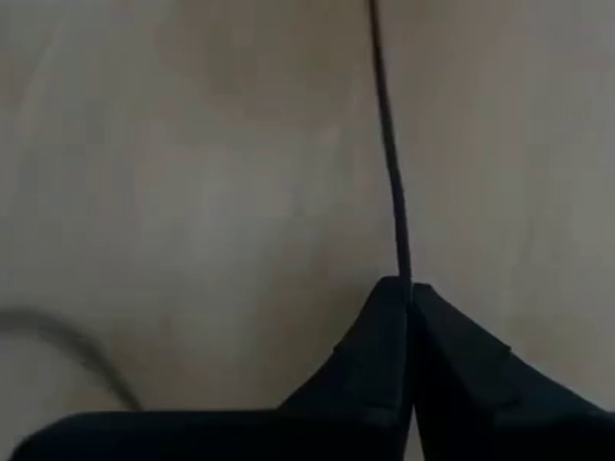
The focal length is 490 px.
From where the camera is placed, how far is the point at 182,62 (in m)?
0.11

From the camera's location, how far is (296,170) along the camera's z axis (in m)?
0.10

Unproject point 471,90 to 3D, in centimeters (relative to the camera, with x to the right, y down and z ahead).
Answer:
(3.6, -3.1, 10.5)

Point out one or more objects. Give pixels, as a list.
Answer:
- thin black wire [389,131]

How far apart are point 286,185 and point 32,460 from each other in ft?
0.24

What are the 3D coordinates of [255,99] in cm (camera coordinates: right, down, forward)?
(-1.1, -2.8, 10.6)

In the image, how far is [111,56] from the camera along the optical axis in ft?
0.35

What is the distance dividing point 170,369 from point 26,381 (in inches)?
1.09

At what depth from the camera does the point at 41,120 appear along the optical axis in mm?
106

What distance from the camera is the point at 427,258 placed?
103mm

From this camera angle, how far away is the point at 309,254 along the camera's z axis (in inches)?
4.06

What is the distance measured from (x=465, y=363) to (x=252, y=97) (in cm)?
6.9

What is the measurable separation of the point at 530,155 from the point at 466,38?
0.097 feet

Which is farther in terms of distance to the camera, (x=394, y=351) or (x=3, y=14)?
(x=3, y=14)

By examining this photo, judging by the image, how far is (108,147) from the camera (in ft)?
0.35

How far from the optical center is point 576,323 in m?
0.10

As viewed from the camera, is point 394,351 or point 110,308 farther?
point 110,308
